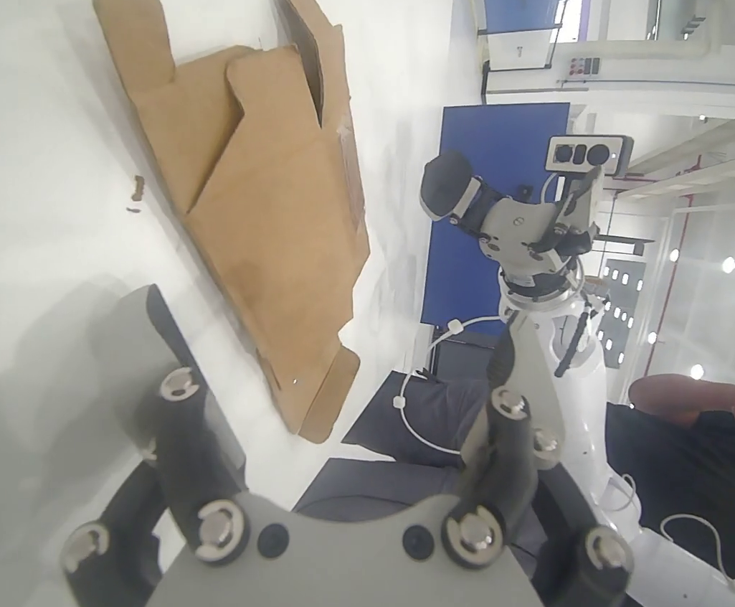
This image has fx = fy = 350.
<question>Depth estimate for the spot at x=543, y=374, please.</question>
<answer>10.1 cm</answer>
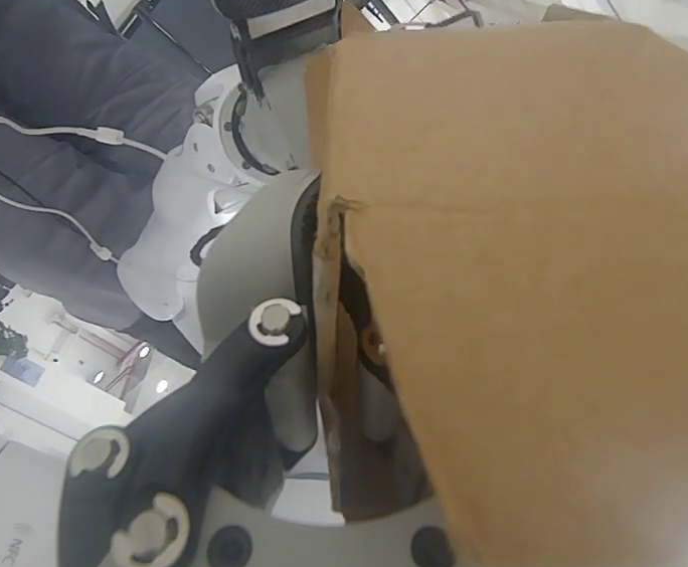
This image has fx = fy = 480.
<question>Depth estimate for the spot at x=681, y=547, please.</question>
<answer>6.1 cm</answer>
